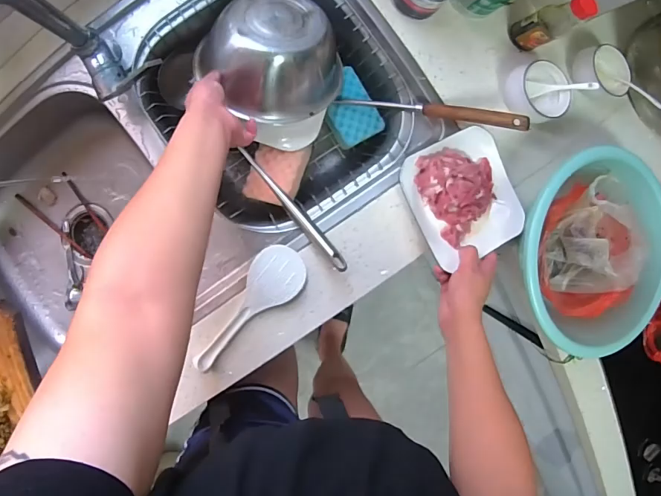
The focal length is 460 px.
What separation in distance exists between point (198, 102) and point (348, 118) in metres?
0.251

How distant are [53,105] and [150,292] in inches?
22.53

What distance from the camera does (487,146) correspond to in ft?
1.955

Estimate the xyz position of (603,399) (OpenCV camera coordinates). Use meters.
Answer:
(0.519, 0.270, 0.712)

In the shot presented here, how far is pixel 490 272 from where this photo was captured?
55.1 cm

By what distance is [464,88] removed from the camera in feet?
1.956

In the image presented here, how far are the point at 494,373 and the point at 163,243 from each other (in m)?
0.372

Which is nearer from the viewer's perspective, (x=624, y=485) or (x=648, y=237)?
(x=648, y=237)

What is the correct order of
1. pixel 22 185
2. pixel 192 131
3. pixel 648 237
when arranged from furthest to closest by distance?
pixel 22 185 → pixel 648 237 → pixel 192 131

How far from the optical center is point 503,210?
604 mm

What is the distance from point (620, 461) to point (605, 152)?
0.642 meters

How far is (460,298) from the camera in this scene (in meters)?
0.526

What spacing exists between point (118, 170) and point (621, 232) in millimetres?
826

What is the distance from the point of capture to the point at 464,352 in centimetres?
49.3

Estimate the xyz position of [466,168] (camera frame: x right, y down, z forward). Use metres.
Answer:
(0.174, -0.102, 0.562)

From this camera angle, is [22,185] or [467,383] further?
[22,185]

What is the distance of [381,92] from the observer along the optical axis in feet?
2.091

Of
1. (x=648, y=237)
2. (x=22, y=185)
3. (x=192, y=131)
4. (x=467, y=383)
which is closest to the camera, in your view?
(x=192, y=131)

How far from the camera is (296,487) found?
0.853 ft

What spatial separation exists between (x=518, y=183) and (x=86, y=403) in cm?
59.3

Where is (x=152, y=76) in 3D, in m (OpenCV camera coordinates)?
(-0.247, -0.248, 0.584)

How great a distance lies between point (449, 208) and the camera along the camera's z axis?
0.573 metres
